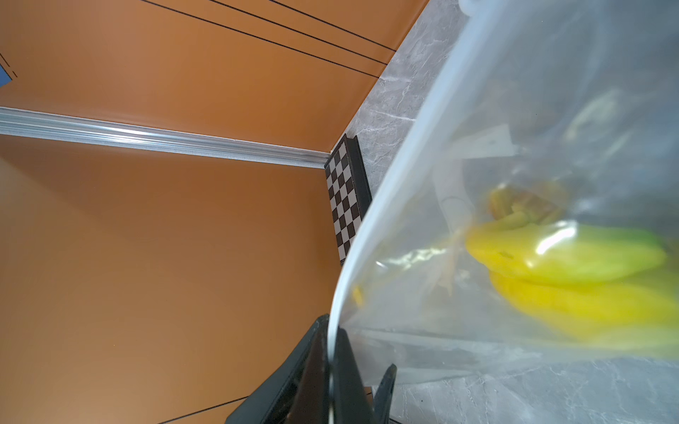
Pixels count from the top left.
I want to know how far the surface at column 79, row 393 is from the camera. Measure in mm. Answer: 440
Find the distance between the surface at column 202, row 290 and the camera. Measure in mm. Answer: 586
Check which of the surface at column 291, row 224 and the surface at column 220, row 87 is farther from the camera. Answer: surface at column 291, row 224
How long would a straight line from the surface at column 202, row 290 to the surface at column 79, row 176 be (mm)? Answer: 389
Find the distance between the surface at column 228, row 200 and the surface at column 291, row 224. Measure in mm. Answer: 195
